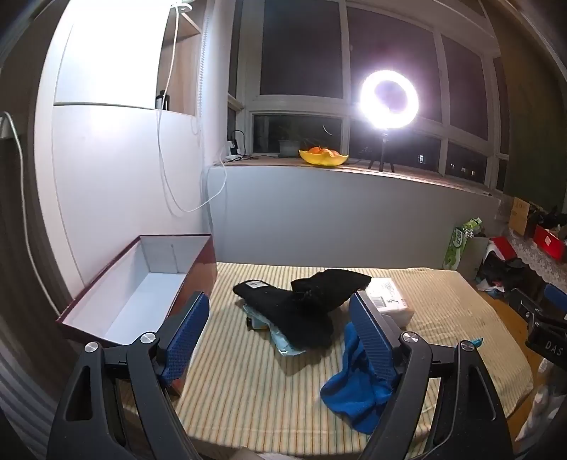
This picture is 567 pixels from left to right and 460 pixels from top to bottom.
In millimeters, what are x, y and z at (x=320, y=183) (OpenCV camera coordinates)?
(147, -188, 753)

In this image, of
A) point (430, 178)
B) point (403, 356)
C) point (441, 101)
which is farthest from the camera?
point (441, 101)

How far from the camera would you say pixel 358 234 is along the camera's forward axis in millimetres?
818

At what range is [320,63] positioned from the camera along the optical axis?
113.2 centimetres

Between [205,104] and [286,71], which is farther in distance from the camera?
[286,71]

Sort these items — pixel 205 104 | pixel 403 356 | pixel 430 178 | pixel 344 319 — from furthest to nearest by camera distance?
1. pixel 430 178
2. pixel 205 104
3. pixel 344 319
4. pixel 403 356

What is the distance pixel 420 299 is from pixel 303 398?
312 mm

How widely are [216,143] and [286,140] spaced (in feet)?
1.831

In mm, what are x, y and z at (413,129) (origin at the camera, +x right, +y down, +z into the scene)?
(995, -789, 1247)

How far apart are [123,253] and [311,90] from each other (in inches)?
56.42

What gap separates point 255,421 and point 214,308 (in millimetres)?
220

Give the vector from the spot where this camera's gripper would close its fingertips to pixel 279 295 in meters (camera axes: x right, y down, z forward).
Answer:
(0.001, 0.060, 0.205)

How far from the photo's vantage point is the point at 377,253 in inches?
33.16

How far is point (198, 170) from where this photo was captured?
2.339 feet

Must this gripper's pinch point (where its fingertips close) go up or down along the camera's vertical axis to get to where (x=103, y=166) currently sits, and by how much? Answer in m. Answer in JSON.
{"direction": "up", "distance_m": 0.161}

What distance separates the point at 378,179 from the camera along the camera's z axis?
729 mm

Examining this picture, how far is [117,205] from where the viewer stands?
1.113ft

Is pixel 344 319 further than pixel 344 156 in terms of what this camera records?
No

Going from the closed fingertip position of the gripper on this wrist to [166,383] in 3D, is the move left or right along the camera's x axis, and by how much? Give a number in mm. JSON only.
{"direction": "left", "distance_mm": 41}

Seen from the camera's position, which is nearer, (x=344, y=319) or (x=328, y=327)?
(x=328, y=327)

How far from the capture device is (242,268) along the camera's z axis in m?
0.486

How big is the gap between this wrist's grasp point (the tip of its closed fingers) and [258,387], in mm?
184

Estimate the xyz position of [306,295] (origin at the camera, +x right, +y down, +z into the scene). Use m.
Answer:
(0.037, 0.080, 0.284)

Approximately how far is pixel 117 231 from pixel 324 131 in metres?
1.357

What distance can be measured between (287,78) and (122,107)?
1269 millimetres

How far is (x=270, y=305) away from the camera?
30.4 centimetres

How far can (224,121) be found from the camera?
895mm
